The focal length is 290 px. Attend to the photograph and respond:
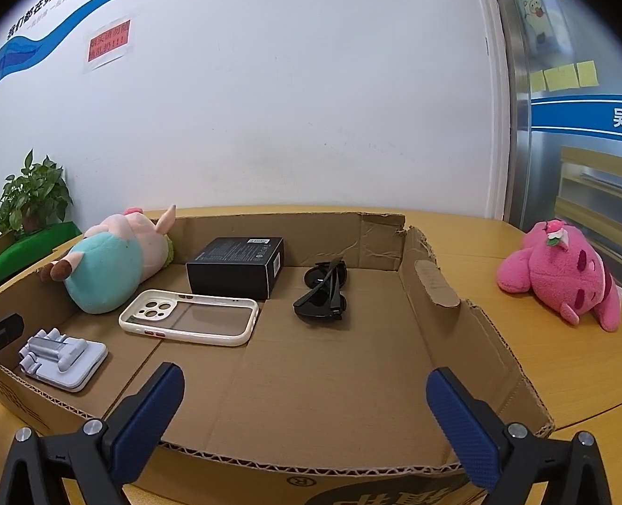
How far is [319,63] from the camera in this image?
0.735 meters

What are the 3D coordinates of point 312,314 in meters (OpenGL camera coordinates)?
(0.002, -0.061, -0.280)

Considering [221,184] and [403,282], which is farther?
[221,184]

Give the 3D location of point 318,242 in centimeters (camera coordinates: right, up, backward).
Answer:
(1.0, 1.4, -40.6)

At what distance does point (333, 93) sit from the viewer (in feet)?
2.518

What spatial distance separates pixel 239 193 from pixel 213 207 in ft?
0.316

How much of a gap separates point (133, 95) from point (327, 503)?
116.2 centimetres

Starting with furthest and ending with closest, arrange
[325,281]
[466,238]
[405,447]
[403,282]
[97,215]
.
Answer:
[97,215], [466,238], [403,282], [325,281], [405,447]

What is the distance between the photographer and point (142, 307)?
0.957 feet

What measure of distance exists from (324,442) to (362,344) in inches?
4.32

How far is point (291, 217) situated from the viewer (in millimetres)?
400

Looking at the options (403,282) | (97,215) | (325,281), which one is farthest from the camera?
(97,215)

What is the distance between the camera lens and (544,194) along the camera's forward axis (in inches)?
26.92

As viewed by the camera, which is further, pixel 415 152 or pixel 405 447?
pixel 415 152

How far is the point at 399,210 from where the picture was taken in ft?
2.772

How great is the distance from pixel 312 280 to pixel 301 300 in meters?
0.062

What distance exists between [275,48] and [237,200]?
20.37 inches

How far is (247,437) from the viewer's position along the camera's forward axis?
0.508ft

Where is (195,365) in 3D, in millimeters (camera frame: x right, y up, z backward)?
(-98, -94, -218)

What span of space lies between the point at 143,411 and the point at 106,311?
0.907 feet

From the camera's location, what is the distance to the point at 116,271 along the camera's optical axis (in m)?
0.269

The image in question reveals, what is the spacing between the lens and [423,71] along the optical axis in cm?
71.6

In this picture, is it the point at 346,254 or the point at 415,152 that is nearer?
the point at 346,254
